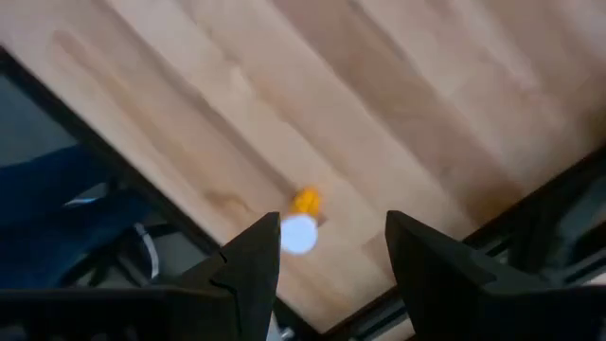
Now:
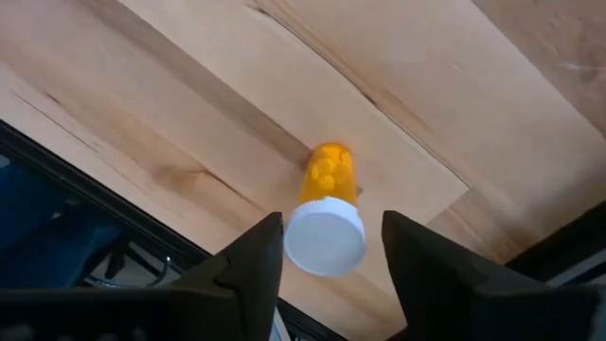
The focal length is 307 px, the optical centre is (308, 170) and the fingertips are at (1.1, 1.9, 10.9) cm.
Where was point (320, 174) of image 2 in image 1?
[301, 205]
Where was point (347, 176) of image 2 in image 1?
[318, 209]
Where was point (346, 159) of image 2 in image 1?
[317, 198]
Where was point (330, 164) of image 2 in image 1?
[307, 199]
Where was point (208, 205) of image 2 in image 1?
[233, 218]
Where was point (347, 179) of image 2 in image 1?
[317, 211]
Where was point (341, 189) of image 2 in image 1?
[313, 217]
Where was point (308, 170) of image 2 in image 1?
[294, 203]
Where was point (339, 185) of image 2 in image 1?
[313, 214]
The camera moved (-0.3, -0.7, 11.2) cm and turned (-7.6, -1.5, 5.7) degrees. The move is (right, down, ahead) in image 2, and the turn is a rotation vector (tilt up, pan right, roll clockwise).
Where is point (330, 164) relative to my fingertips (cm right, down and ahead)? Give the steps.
Match in image 1: (307, 199)
Lens distortion: small, but the point shifts too little to triangulate reliably
Estimated depth ≈ 12.5 cm
Right of the camera = (x - centre x) · depth / focal length = (330 - 308) · 12.5 / 307 = 0.9 cm
Down from the camera = (y - centre y) · depth / focal length = (164 - 170) · 12.5 / 307 = -0.2 cm
From the fingertips = (right, down, depth) - fingertips = (0.9, -0.2, 12.5) - (1.1, 1.9, 10.9) = (-0.2, -2.1, 1.6) cm
Is that point where the fingertips would close? no
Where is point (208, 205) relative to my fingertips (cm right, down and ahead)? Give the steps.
Match in image 1: (233, 218)
Lens distortion: small
With the camera's turn undone = (233, 218) rotated by (7.6, 1.5, -5.7) degrees = (245, 183)
Shift in x = 245 - 208 = 37 px
Pixels from centre = 245 - 308 = -63 px
Depth = (focal length · move right - pixels from centre · move ahead) / shift = (307 · (-0.3) - (-63) · 11.2) / 37 = (-92.1 - (-705.6)) / 37 = 613.5 / 37 = 16.6 cm
Right of the camera = (x - centre x) · depth / focal length = (208 - 308) · 16.6 / 307 = -5.4 cm
Down from the camera = (y - centre y) · depth / focal length = (205 - 170) · 16.6 / 307 = 1.9 cm
From the fingertips = (right, down, depth) - fingertips = (-5.4, 1.9, 16.6) - (1.1, 1.9, 10.9) = (-6.5, 0.0, 5.7) cm
Is that point where the fingertips would close? no
